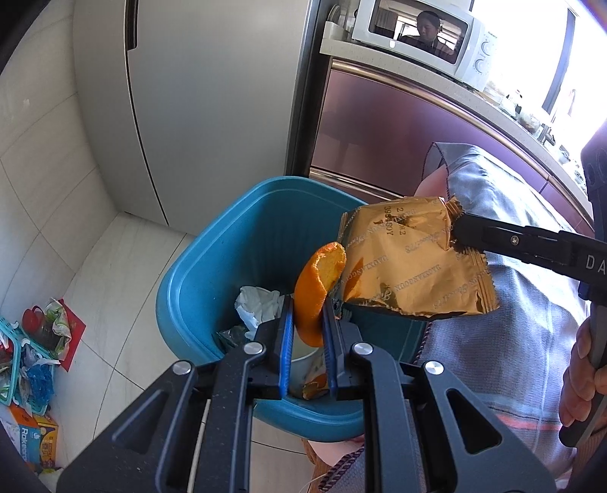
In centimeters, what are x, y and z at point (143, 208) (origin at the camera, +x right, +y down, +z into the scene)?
(-74.1, -16.6, 86.7)

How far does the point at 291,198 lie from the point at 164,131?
573 millimetres

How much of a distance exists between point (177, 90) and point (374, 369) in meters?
0.662

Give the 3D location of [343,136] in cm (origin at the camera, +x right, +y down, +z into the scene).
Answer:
(9.6, -28.1, 55.4)

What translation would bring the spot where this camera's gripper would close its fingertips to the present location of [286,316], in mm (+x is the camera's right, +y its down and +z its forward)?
(-8, -3, -28)

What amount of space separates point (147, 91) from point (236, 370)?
0.727 metres

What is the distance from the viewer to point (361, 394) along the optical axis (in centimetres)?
6.7

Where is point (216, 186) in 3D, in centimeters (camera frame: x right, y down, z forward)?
(-27.6, -18.2, 66.9)

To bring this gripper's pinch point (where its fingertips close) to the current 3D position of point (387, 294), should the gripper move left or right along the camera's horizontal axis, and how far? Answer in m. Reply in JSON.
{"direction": "right", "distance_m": 0.045}

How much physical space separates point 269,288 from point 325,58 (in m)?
0.509

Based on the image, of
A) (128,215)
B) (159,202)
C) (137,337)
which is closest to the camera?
(137,337)

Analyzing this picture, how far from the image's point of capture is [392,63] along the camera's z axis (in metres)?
0.368

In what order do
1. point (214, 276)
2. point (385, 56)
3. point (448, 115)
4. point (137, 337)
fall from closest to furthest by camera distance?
1. point (214, 276)
2. point (385, 56)
3. point (448, 115)
4. point (137, 337)

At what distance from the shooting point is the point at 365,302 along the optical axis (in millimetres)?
126

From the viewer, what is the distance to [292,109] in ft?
1.453

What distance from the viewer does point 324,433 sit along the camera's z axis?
103 mm

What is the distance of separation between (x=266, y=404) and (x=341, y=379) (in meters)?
0.072

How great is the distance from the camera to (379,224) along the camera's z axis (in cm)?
13.9

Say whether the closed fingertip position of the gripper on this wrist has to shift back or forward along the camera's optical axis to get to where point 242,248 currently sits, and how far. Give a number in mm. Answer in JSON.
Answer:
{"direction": "forward", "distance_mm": 110}

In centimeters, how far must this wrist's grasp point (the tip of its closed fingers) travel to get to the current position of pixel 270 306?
16.1

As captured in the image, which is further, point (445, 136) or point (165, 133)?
point (165, 133)

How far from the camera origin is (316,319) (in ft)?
0.360

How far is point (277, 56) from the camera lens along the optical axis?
347 mm

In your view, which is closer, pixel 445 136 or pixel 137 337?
pixel 445 136

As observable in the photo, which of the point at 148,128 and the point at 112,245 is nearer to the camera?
the point at 148,128

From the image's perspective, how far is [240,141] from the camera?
0.528 meters

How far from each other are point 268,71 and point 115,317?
3.313 feet
